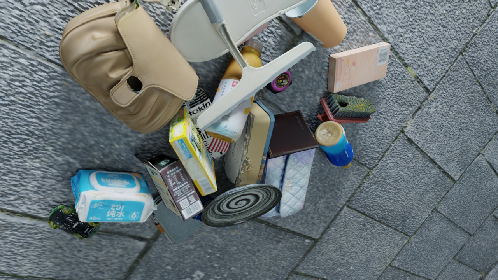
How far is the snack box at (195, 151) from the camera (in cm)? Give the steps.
Endpoints: (174, 116), (213, 192)
Actual size ~ 15.3 cm
Size in the image = sqrt((213 - 174)**2 + (192 - 116)**2) = 85 px
Focal length ~ 360 px
Depth = focal length * actual size / size in the image = 360 * 15.3 / 85 = 64.8 cm
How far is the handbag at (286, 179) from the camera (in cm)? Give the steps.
Endpoints: (315, 148), (262, 217)
Actual size ~ 20.2 cm
Size in the image = sqrt((315 - 262)**2 + (217 - 148)**2) = 87 px
Depth = focal length * actual size / size in the image = 360 * 20.2 / 87 = 83.6 cm
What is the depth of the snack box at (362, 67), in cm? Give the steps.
Endpoints: (328, 75), (388, 59)
Actual size ~ 14.0 cm
Size in the image = sqrt((388 - 328)**2 + (75 - 59)**2) = 62 px
Depth = focal length * actual size / size in the image = 360 * 14.0 / 62 = 81.3 cm
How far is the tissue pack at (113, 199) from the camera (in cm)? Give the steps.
Endpoints: (74, 196), (152, 197)
Actual size ~ 13.9 cm
Size in the image = sqrt((152 - 74)**2 + (197 - 196)**2) = 78 px
Depth = focal length * actual size / size in the image = 360 * 13.9 / 78 = 64.2 cm
